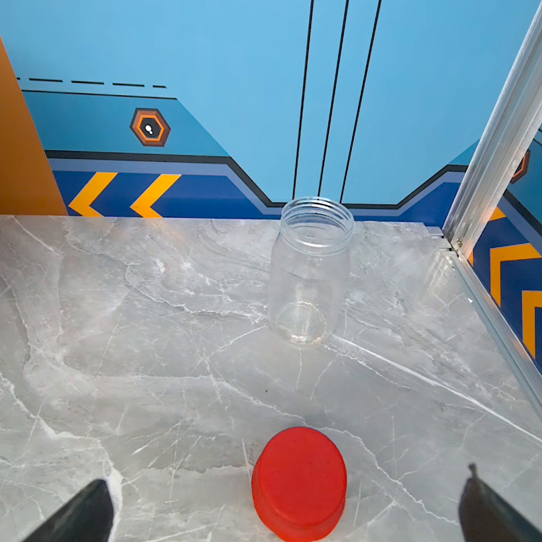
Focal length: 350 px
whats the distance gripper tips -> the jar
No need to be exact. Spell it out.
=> Twenty-two centimetres.
